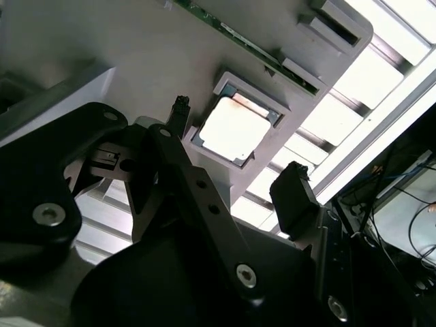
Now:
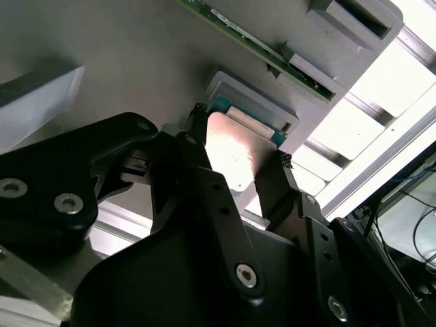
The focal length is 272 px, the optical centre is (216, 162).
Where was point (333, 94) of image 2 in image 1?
[317, 90]
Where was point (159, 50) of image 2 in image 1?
[178, 55]
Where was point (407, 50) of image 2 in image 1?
[379, 54]
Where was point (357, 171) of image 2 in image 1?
[342, 156]
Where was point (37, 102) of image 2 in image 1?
[84, 95]
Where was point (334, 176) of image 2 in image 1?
[321, 161]
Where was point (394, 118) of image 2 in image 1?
[370, 110]
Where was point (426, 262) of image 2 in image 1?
[421, 258]
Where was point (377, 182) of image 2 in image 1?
[359, 166]
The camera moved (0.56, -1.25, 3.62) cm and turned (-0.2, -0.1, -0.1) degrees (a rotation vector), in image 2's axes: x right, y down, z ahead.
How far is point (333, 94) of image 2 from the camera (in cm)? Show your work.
In image 1: (317, 90)
Lens distortion: small
With the camera's turn undone = (317, 90) rotated by (0.2, 0.1, 0.1) degrees = (318, 89)
Disparity in x = 318 - 333 = -15 px
Pixels from centre = 318 - 216 = 102 px
Depth = (focal length * move right - pixels from centre * move ahead) / disparity = (272 * 0.56 - 102 * 3.62) / (-15) = (152.32 - 369.24) / (-15) = -216.92 / (-15) = 14.5 cm
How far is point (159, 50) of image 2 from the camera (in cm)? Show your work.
In image 1: (178, 55)
Lens distortion: small
With the camera's turn undone = (178, 55) rotated by (0.2, 0.1, 0.1) degrees = (179, 54)
Disparity in x = 179 - 159 = 20 px
Pixels from centre = 179 - 216 = -37 px
Depth = (focal length * move right - pixels from centre * move ahead) / disparity = (272 * 0.56 - (-37) * 3.62) / 20 = (152.32 - (-133.94)) / 20 = 286.26 / 20 = 14.3 cm
